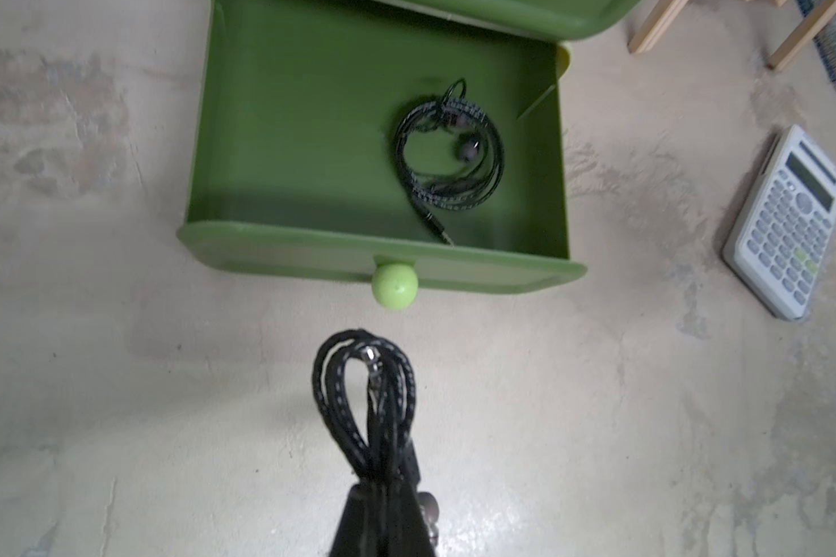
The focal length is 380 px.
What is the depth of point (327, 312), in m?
0.216
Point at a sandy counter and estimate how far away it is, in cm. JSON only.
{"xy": [34, 427], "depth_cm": 17.2}
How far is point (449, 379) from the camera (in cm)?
22.8
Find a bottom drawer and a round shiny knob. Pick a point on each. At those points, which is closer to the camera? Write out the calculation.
Bottom drawer: pixel (293, 132), depth ≈ 22.5 cm
Round shiny knob: pixel (394, 285), depth ≈ 18.2 cm
Compare the depths: 18.2 < 22.5
Closer to the camera: round shiny knob
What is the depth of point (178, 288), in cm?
19.9
